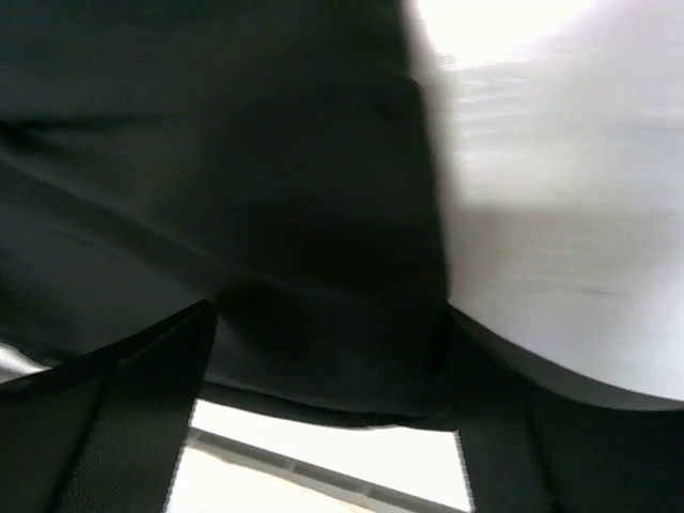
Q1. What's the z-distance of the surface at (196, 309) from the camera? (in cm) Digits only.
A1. 13.4

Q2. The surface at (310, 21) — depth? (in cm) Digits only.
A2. 9.8

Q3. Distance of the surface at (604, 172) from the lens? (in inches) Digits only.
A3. 3.9

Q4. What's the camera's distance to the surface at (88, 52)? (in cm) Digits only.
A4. 12.5

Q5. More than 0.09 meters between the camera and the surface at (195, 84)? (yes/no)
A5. yes

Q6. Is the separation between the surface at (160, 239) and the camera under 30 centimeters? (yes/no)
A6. yes

